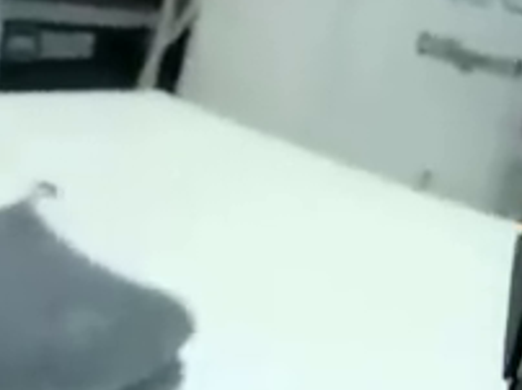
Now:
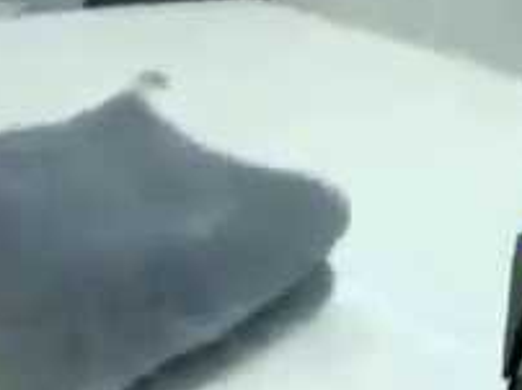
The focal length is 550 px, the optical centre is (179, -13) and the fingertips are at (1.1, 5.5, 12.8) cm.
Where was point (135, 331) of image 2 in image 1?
out of view
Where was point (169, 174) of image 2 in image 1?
[51, 273]
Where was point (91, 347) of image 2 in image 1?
out of view
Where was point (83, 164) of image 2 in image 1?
out of view
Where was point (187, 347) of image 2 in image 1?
out of view
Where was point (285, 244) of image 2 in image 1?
[140, 343]
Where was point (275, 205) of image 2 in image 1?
[134, 311]
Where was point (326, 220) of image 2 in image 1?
[176, 328]
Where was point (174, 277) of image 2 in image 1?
[52, 357]
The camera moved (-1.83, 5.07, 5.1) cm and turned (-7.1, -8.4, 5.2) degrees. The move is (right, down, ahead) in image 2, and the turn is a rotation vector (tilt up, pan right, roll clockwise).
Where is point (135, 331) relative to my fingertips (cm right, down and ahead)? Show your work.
In image 1: out of view, so can't triangulate
Depth by eye ≈ 17.4 cm
Right of the camera ≈ -1.7 cm
Down from the camera ≈ 12.7 cm
From the fingertips = (right, down, depth) - fingertips = (-1.7, 12.7, 17.4) - (1.1, 5.5, 12.8) = (-2.8, 7.2, 4.6) cm
Between the fingers? no
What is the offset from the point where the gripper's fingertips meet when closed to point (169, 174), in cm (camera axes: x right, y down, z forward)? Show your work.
In image 1: (51, 273)
Lens distortion: too large to triangulate
Depth by eye ≈ 26.4 cm
Right of the camera ≈ -0.5 cm
Down from the camera ≈ 9.3 cm
From the fingertips = (right, down, depth) - fingertips = (-0.5, 9.3, 26.4) - (1.1, 5.5, 12.8) = (-1.6, 3.8, 13.6) cm
Between the fingers? no
